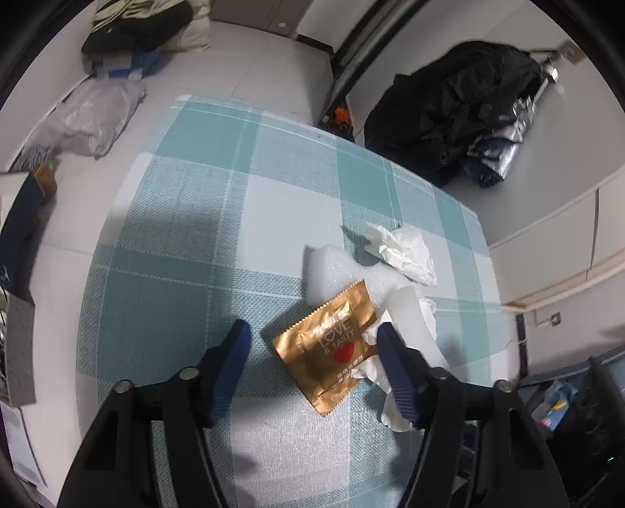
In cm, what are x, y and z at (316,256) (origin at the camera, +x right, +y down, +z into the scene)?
(0.3, -0.6, 14.1)

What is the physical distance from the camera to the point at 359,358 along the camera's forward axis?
0.431ft

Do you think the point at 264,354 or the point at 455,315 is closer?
the point at 264,354

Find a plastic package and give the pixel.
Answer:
[94, 113]

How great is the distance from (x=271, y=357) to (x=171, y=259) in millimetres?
75

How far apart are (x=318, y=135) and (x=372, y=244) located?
0.387 feet

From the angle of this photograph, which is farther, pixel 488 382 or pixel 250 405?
pixel 488 382

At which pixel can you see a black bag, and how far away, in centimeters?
(457,105), 28.1 centimeters

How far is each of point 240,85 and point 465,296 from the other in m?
1.14

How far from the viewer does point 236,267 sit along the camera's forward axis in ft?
0.42

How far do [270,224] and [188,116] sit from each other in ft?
0.39

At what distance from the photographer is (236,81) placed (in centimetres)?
82.0

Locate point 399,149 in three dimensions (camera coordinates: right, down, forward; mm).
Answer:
(167, -225, 402)

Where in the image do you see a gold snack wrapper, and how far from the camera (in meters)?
(331, 346), 0.123 meters

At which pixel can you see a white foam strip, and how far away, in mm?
[414,316], 134 mm

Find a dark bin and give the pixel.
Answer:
[577, 410]

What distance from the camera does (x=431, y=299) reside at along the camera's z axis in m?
0.20

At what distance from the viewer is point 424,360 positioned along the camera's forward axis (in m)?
0.08

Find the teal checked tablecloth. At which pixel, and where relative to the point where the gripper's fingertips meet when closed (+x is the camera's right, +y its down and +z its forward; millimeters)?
(195, 242), offset (-64, -48, -8)

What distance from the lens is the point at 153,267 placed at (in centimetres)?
10.7

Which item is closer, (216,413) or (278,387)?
(216,413)

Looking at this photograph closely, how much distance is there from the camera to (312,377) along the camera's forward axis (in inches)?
4.65

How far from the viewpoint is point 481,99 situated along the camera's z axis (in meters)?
0.25
